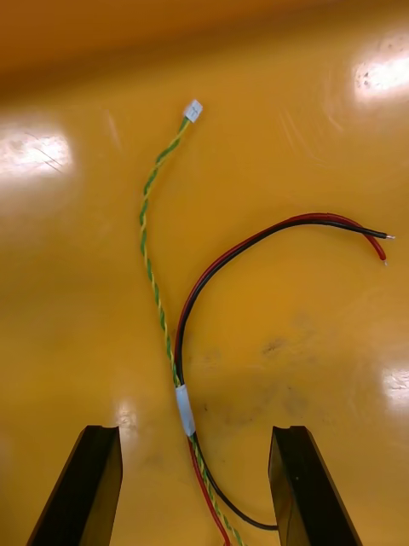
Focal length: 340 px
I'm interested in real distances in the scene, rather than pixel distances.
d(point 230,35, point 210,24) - 7 mm
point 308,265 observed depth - 122 mm
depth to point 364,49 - 103 mm
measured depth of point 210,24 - 100 mm
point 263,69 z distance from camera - 105 mm
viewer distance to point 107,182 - 116 mm
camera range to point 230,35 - 103 mm
